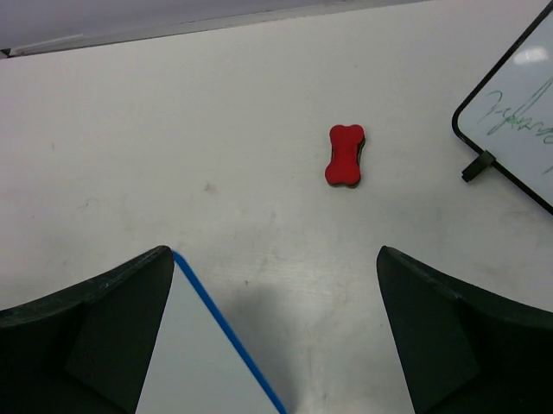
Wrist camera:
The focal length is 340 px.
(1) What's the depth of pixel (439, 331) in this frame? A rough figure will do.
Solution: Estimated at 9 cm.
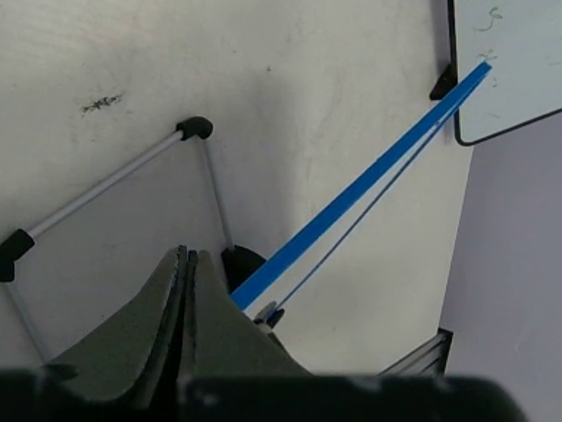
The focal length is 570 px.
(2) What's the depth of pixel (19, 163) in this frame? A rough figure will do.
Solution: Estimated at 25 cm.
